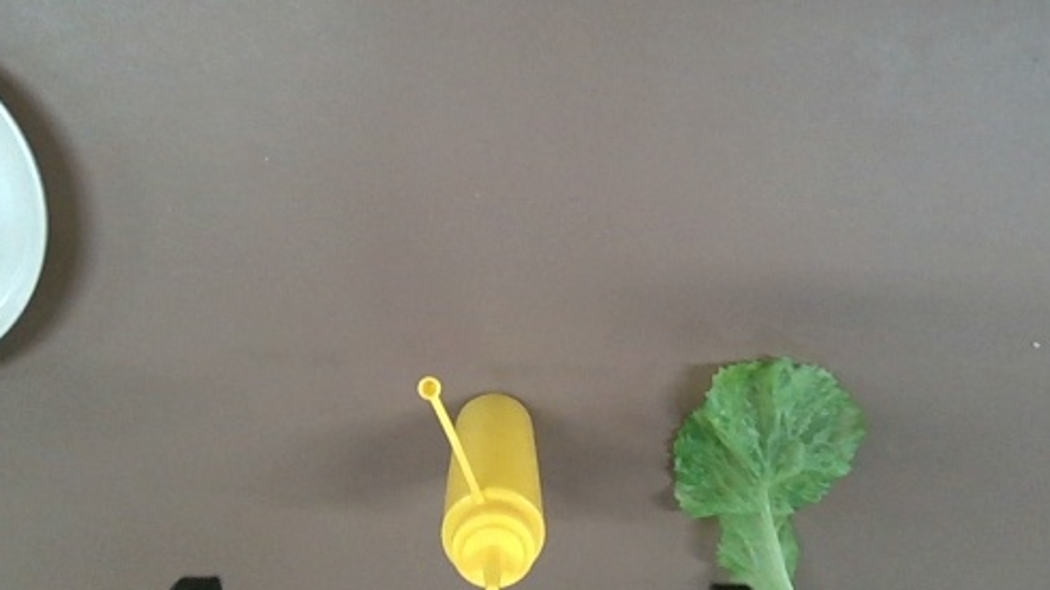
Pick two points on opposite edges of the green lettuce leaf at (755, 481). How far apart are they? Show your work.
True size ~ 13.8 cm
Edge pixels: (729, 571), (791, 362)
Size in the image = sqrt((791 - 729)**2 + (571 - 362)**2) = 218 px
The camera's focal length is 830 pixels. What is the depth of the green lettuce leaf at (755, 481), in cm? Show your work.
Distance = focal length * true size / size in the image = 830 * 13.8 / 218 = 52.5 cm
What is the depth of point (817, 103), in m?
0.48
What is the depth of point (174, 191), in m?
0.47
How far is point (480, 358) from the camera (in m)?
0.50
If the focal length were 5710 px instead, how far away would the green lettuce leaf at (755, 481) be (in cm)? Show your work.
Distance = focal length * true size / size in the image = 5710 * 13.8 / 218 = 361.5 cm
